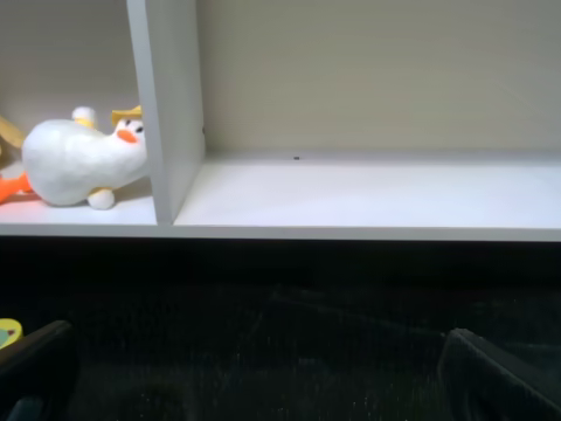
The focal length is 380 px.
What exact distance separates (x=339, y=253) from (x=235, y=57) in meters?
0.244

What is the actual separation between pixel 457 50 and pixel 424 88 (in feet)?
0.160

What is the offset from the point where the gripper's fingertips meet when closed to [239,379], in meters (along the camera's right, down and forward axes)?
(-0.026, 0.093, 0.180)

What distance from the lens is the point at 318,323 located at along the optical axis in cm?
33.1

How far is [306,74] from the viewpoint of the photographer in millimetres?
437

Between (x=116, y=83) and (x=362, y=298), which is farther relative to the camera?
(x=116, y=83)

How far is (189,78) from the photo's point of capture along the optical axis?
1.246ft

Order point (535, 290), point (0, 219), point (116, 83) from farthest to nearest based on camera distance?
point (116, 83) → point (535, 290) → point (0, 219)

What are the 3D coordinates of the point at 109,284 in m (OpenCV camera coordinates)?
(-0.171, 0.074, 0.372)

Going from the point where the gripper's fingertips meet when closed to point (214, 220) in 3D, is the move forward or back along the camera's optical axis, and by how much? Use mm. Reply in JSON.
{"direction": "forward", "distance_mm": 219}

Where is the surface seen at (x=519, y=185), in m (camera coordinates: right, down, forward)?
(0.237, -0.025, 0.392)

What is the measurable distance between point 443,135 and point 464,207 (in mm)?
154

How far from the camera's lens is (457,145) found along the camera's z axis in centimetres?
47.5

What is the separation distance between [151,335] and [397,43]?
0.387m

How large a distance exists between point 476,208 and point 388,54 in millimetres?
196

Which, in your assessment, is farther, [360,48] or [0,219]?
[360,48]

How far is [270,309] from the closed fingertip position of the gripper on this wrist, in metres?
0.252

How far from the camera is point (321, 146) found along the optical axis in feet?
1.559

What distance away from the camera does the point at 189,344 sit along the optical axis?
0.307 meters

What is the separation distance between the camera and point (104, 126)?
42.8 cm

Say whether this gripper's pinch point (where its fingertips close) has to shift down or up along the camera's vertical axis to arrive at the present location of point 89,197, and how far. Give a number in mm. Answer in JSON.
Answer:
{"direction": "up", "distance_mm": 44}

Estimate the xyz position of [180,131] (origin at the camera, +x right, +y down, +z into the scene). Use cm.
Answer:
(-9.0, -7.1, 34.1)

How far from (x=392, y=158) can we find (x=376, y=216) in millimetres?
146

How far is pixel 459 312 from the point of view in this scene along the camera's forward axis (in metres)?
0.342

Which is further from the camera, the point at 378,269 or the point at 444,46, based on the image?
the point at 444,46

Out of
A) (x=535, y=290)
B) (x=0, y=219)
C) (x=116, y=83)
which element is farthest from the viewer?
(x=116, y=83)

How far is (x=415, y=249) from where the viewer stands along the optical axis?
1.315ft
